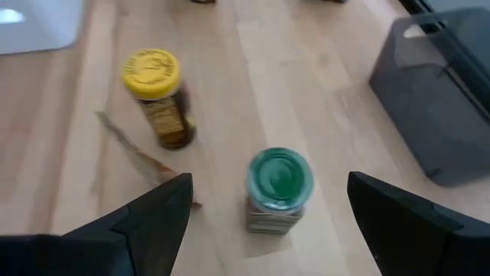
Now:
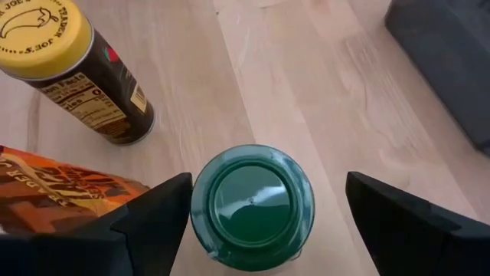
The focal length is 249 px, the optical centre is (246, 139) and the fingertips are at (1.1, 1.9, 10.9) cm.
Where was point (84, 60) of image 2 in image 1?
[175, 91]
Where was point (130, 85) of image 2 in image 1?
[190, 109]
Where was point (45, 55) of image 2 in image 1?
[158, 86]
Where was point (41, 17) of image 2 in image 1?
[157, 63]
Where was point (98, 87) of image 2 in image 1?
[176, 108]
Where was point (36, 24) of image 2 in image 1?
[154, 68]
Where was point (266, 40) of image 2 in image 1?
[282, 85]
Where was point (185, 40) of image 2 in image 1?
[222, 80]
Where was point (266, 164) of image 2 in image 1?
[289, 158]
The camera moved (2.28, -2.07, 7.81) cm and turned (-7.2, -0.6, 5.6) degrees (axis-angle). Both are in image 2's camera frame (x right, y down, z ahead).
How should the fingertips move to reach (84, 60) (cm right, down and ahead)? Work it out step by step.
Match in image 1: (175, 91)
Lens distortion: small
Corrected for the turn = (175, 91) rotated by (7.2, 0.6, -5.6) degrees = (170, 65)
Disparity in x = 170 - 84 = 86 px
Pixels from centre = 170 - 246 = -76 px
Depth = (focal length * move right - pixels from centre * move ahead) / disparity = (249 * 2.28 - (-76) * 7.81) / 86 = (567.72 - (-593.56)) / 86 = 1161.28 / 86 = 13.5 cm
Right of the camera = (x - centre x) * depth / focal length = (84 - 246) * 13.5 / 249 = -8.8 cm
Down from the camera = (y - centre y) * depth / focal length = (60 - 139) * 13.5 / 249 = -4.3 cm
Offset = (right, down, depth) - fingertips = (-8.8, -4.3, 13.5) - (1.1, 1.9, 10.9) = (-9.9, -6.2, 2.6) cm
Would closing now pinch that exact spot? no
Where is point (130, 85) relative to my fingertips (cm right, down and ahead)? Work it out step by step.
Match in image 1: (190, 109)
Lens distortion: small
Corrected for the turn = (190, 109) rotated by (7.2, 0.6, -5.6) degrees = (187, 82)
Disparity in x = 187 - 130 = 57 px
Pixels from centre = 187 - 246 = -59 px
Depth = (focal length * move right - pixels from centre * move ahead) / disparity = (249 * 2.28 - (-59) * 7.81) / 57 = (567.72 - (-460.79)) / 57 = 1028.51 / 57 = 18.0 cm
Right of the camera = (x - centre x) * depth / focal length = (130 - 246) * 18.0 / 249 = -8.4 cm
Down from the camera = (y - centre y) * depth / focal length = (85 - 139) * 18.0 / 249 = -3.9 cm
Offset = (right, down, depth) - fingertips = (-8.4, -3.9, 18.0) - (1.1, 1.9, 10.9) = (-9.5, -5.8, 7.1) cm
Would closing now pinch that exact spot? no
